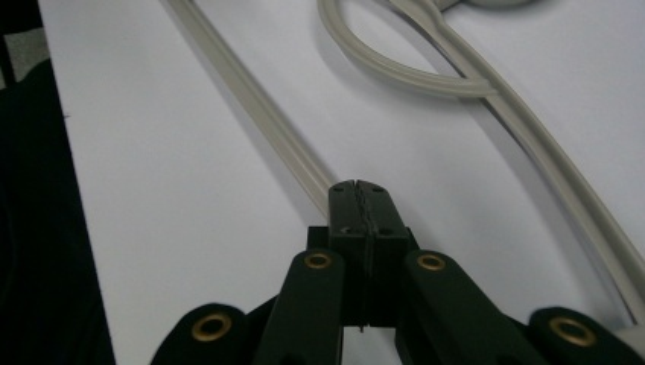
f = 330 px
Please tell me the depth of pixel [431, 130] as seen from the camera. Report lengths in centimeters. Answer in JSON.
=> {"answer_cm": 15.1}
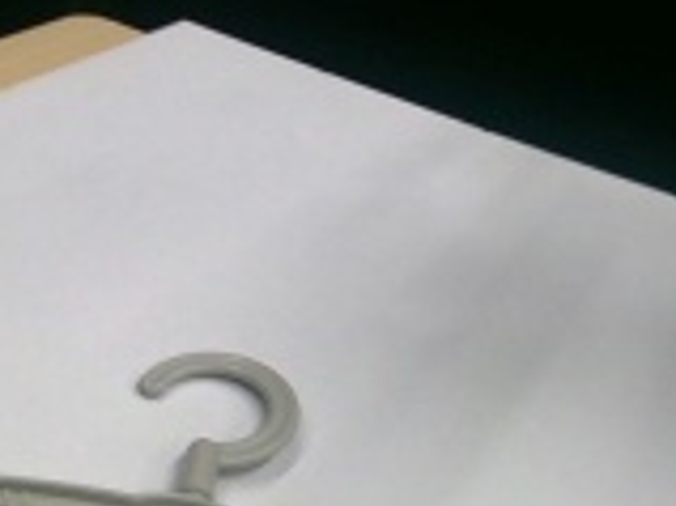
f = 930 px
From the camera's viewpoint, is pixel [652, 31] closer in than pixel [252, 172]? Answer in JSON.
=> {"answer": false}
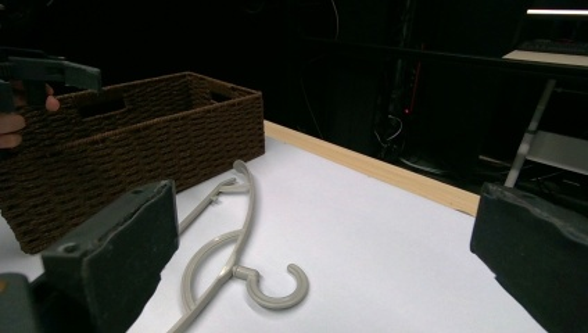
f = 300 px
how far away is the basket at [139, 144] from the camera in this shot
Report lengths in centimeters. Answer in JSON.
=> {"answer_cm": 41.1}
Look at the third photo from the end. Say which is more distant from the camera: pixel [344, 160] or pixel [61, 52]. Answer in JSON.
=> {"answer": "pixel [61, 52]"}
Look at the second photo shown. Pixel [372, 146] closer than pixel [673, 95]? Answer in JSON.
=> {"answer": true}
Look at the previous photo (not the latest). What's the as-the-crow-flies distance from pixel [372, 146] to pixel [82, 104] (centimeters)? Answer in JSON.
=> {"answer_cm": 18.5}
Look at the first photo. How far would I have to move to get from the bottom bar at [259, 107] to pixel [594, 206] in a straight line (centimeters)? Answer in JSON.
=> {"answer_cm": 14.2}
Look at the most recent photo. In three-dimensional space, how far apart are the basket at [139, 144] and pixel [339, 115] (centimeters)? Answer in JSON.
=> {"answer_cm": 139.0}
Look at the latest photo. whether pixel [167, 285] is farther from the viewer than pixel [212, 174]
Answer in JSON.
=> {"answer": false}
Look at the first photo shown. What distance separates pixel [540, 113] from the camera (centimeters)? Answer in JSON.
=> {"answer_cm": 14.6}
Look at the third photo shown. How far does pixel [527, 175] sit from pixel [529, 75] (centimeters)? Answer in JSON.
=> {"answer_cm": 116.4}
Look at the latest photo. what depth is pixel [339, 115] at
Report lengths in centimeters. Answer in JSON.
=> {"answer_cm": 169.5}
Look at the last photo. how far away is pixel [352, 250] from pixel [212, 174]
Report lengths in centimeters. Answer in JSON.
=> {"answer_cm": 27.5}
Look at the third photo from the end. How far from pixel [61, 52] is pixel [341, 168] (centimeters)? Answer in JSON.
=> {"answer_cm": 20.2}
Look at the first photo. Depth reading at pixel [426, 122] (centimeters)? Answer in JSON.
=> {"answer_cm": 15.4}
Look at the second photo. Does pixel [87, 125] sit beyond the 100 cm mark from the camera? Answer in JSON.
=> {"answer": false}
